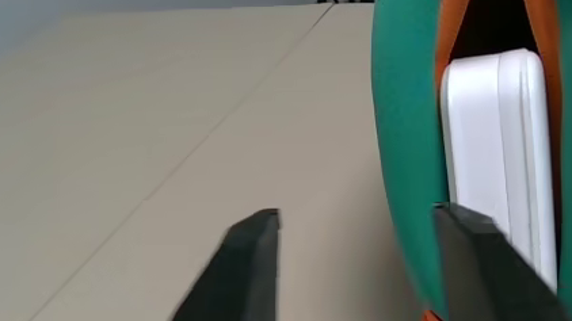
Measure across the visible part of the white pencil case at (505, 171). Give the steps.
Actual size ≈ 3.0 cm
Edge pixels: (447, 176), (550, 168)
Size in pixels = √((550 − 447)² + (176 − 168)²) = 103 px
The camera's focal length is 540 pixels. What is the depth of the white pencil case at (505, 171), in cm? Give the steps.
Depth = focal length × actual size / size in pixels = 540 × 3.0 / 103 = 15.7 cm
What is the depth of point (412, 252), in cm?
18.4
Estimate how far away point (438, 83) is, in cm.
16.6
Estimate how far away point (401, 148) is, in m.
0.176
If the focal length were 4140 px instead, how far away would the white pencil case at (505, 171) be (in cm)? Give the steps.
Depth = focal length × actual size / size in pixels = 4140 × 3.0 / 103 = 120.6 cm
